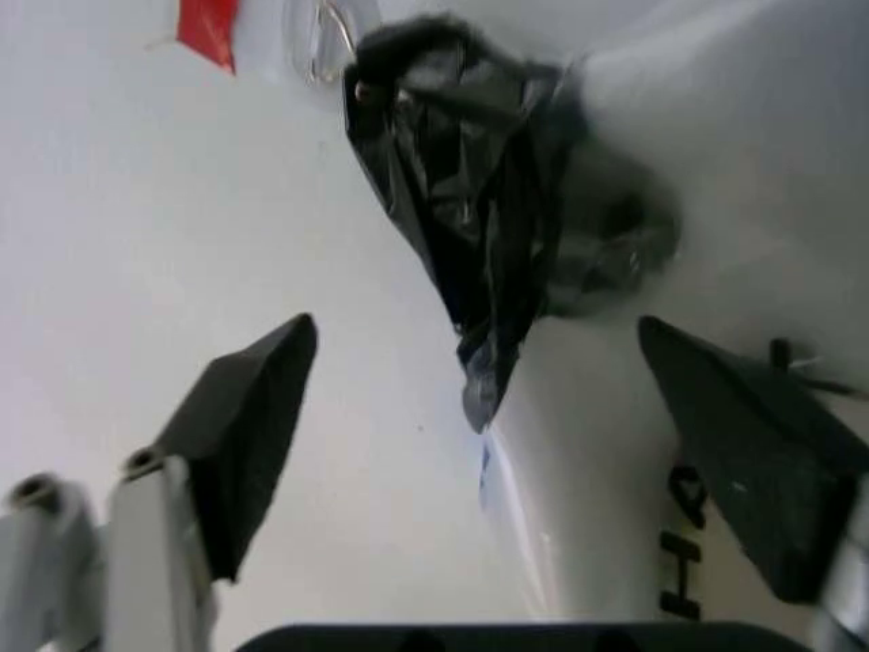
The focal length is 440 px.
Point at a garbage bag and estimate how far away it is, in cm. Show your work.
Position in the image: (481, 159)
Edge pixels: (406, 239), (611, 152)
Size in the image = √((611 − 406)² + (239 − 152)²) = 223 px
True size ≈ 7.2 cm
Depth = focal length × true size ÷ size in the image = 440 × 7.2 ÷ 223 = 14.2 cm
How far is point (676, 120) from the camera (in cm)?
12.8
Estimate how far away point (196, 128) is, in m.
0.198
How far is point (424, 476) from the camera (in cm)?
26.7
